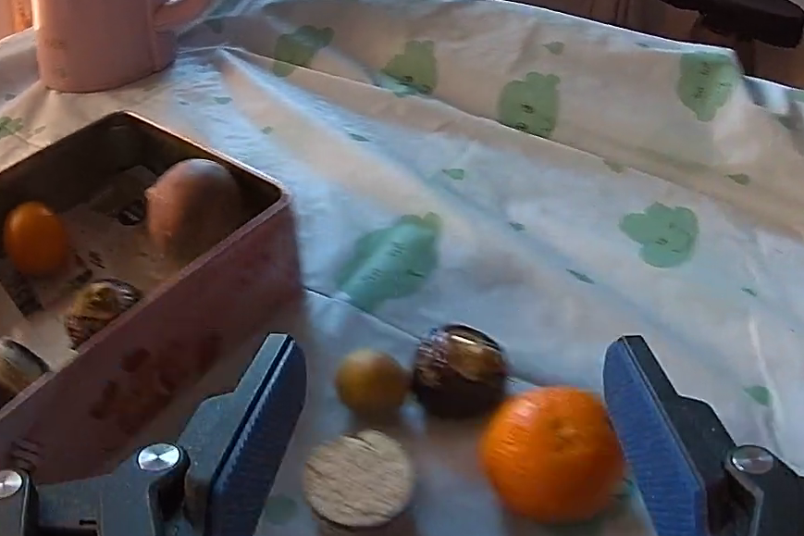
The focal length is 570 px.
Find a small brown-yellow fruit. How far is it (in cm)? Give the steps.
Position in the image: (372, 378)
Endpoints: (343, 360), (399, 408)
Span in the image = √((399 - 343)² + (408 - 360)²) = 74 px
Real span ≈ 2.5 cm
Distance = focal length · real span / span in the image = 570 · 2.5 / 74 = 19.3 cm
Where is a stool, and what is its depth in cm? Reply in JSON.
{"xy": [728, 17], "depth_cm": 172.2}
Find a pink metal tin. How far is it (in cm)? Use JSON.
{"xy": [168, 355], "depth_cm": 18.2}
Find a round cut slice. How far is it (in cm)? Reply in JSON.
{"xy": [358, 484], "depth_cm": 14.5}
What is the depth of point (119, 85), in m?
0.415
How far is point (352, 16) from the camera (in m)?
0.433
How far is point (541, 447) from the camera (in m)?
0.156
